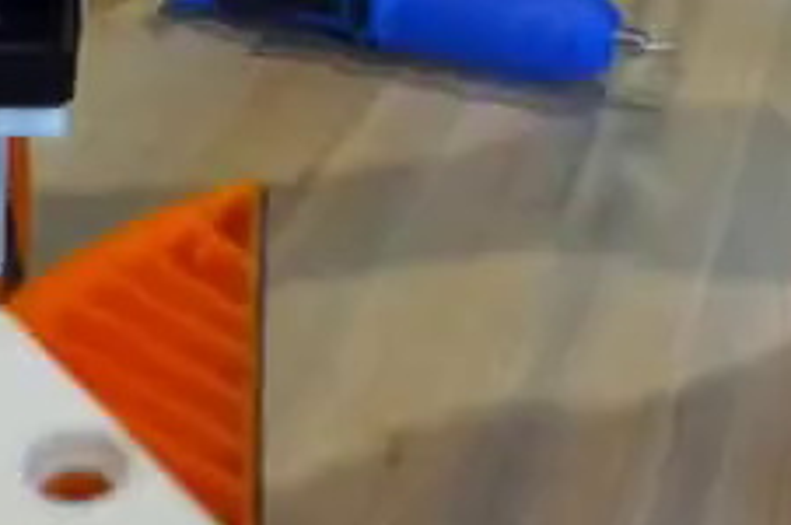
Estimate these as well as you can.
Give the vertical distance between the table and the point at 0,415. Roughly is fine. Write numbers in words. Eight inches
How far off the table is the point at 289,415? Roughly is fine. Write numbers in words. Zero inches
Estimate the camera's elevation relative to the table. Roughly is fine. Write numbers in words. Eleven inches
